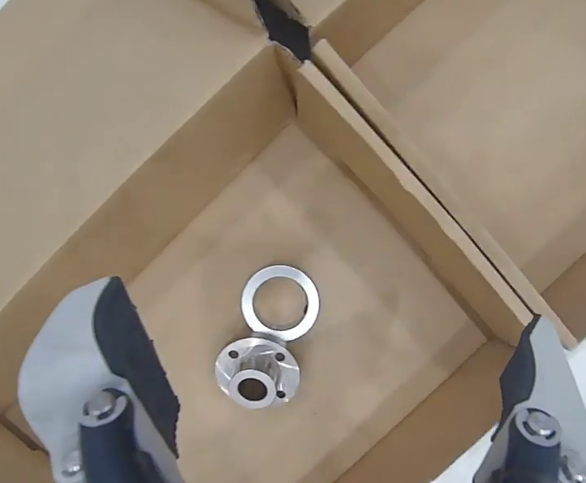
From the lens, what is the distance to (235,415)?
10.31 inches

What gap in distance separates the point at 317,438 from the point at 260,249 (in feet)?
0.458

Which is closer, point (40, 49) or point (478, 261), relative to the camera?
point (478, 261)

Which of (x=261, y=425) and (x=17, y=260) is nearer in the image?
(x=17, y=260)

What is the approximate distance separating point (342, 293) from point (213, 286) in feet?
0.286

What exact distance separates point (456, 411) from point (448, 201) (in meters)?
0.133

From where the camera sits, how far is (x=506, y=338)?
23.2 cm

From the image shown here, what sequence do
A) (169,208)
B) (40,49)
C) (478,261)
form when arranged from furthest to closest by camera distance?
(40,49)
(169,208)
(478,261)

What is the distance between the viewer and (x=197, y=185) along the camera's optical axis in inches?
9.54

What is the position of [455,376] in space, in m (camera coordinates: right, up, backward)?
(0.114, -0.094, -0.254)

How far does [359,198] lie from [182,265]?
0.412 feet

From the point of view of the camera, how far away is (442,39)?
0.261 metres

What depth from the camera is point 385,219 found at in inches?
10.22

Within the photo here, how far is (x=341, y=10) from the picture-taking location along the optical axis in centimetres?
20.3

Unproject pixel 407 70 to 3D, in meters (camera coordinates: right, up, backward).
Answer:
(0.074, 0.111, -0.261)

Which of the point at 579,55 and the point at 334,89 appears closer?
the point at 334,89

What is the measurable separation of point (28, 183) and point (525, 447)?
27.5 cm

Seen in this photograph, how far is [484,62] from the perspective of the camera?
260 millimetres

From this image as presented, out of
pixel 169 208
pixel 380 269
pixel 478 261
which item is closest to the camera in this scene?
pixel 478 261

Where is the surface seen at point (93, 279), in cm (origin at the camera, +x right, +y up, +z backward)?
(-11.9, -2.3, -23.7)

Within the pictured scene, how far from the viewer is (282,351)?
0.792ft

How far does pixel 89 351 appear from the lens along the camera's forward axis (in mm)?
85

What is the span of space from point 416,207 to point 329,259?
0.075 metres
